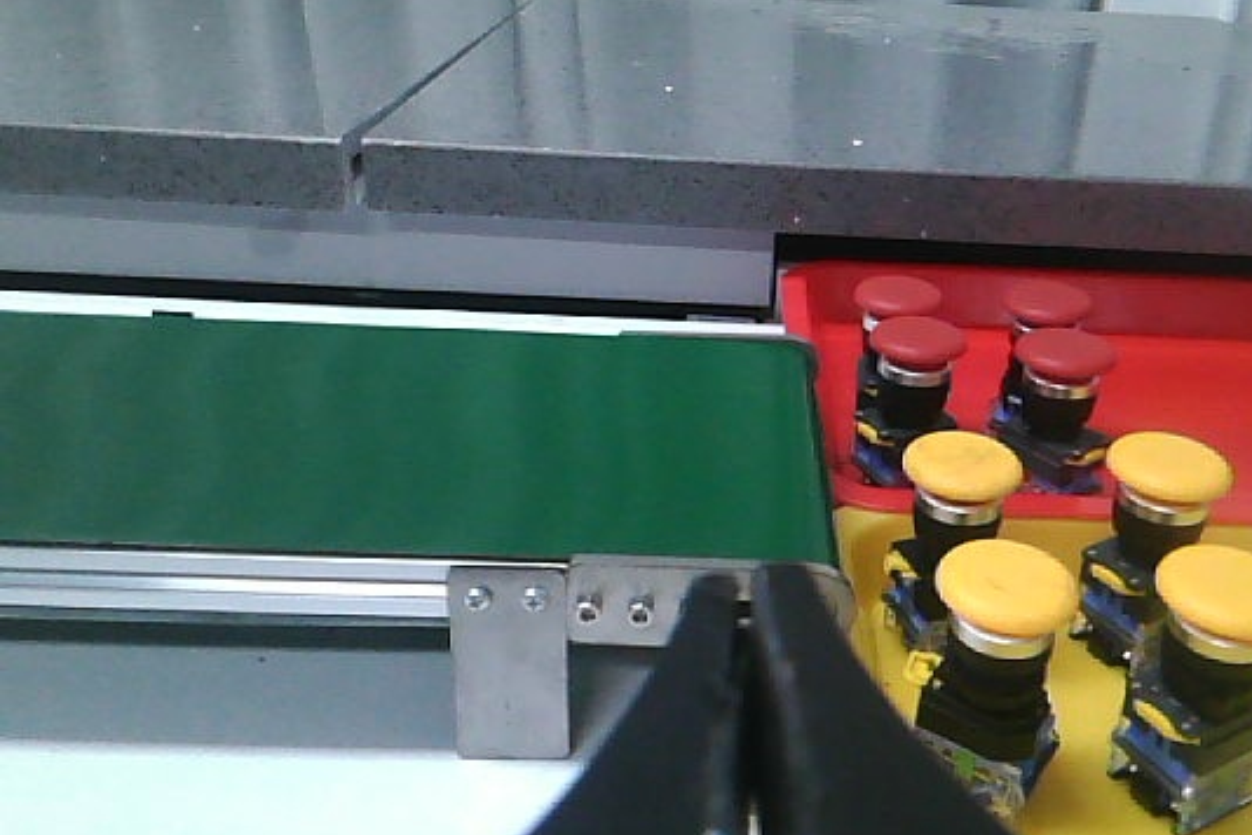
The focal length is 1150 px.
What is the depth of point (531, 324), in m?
0.63
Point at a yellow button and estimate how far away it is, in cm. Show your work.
Location: (1009, 587)
Opposite edges: (939, 571), (1075, 605)
Size in the image = sqrt((1075 - 939)**2 + (605 - 571)**2) = 140 px
Physical size ~ 3.7 cm
Depth = focal length * physical size / size in the image = 1150 * 3.7 / 140 = 30.4 cm
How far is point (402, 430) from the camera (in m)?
0.38
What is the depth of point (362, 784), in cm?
33.7
